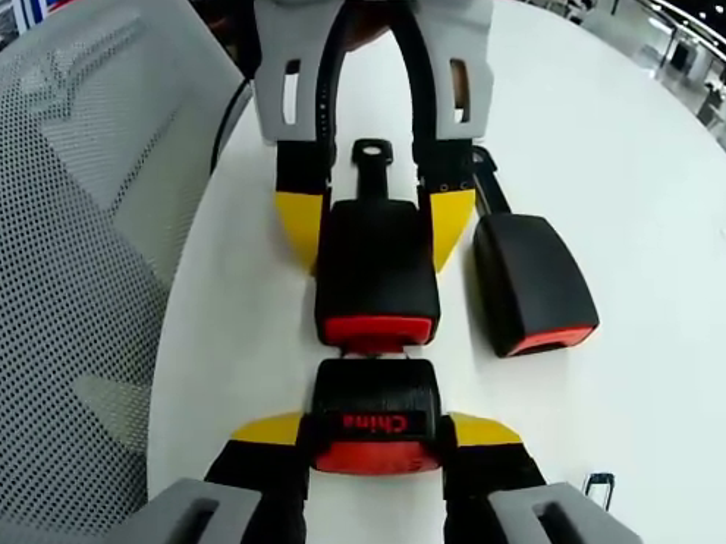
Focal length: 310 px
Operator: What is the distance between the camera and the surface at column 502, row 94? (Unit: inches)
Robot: I'd say 11.7 in.
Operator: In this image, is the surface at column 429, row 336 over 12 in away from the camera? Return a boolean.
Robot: false
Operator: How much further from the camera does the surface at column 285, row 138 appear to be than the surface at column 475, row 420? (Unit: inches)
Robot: Around 0.9 in deeper.
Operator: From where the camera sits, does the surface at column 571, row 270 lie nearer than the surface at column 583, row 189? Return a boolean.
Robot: true
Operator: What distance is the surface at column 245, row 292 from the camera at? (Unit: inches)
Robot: Roughly 6.6 in.
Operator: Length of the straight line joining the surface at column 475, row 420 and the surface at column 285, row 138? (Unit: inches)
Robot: Roughly 5.2 in.
